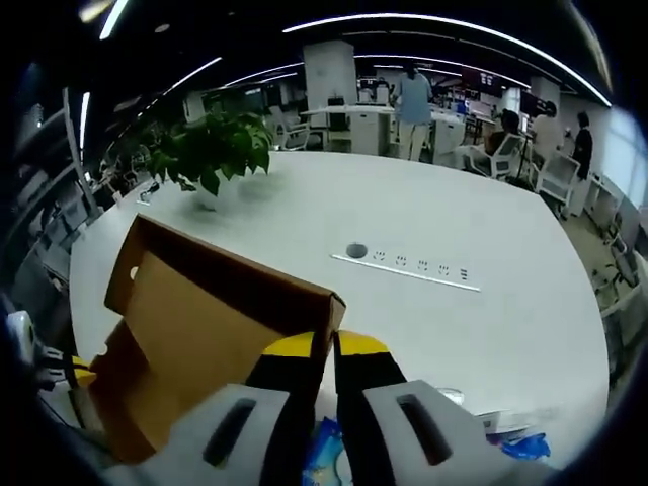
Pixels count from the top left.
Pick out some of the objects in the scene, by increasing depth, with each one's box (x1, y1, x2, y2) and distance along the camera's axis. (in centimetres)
green potted plant: [145, 113, 271, 209], 44.6 cm
white desk: [301, 105, 394, 115], 276.6 cm
white office chair: [269, 106, 319, 151], 284.3 cm
white office chair: [376, 86, 389, 105], 400.3 cm
white office chair: [358, 89, 372, 103], 438.6 cm

